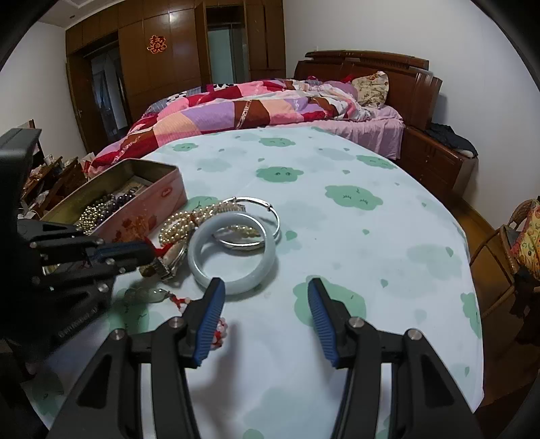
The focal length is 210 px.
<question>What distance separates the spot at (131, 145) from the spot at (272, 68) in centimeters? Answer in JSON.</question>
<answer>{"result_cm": 308.0}</answer>
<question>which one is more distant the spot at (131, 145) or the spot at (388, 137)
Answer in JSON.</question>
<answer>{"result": "spot at (388, 137)"}</answer>
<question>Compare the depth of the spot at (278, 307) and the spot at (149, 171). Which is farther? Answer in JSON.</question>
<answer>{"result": "spot at (149, 171)"}</answer>
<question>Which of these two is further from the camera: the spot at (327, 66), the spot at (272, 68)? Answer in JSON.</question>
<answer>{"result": "spot at (272, 68)"}</answer>
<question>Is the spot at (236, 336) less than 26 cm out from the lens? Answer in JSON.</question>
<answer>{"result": true}</answer>
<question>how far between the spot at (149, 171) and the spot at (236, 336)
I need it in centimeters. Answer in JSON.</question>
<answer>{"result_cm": 26.2}</answer>
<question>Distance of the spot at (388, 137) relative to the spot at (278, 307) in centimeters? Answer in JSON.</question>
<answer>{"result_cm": 145.9}</answer>
